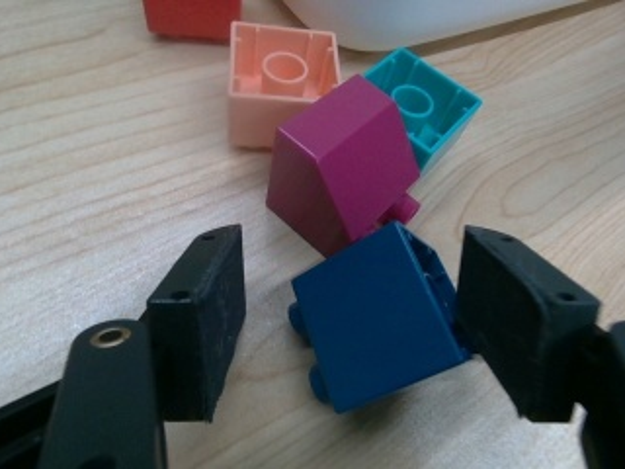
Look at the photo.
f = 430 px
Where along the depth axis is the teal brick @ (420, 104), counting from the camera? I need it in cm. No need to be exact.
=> It's roughly 13 cm from the lens.
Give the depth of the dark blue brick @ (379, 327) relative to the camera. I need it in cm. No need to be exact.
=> Depth: 9 cm.
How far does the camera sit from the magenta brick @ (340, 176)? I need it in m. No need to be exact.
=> Roughly 0.10 m from the viewpoint.
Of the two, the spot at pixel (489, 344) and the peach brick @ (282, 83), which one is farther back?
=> It would be the peach brick @ (282, 83).
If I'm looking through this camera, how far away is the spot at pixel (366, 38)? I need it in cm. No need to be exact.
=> 15 cm.
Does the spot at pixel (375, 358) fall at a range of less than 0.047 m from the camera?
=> no
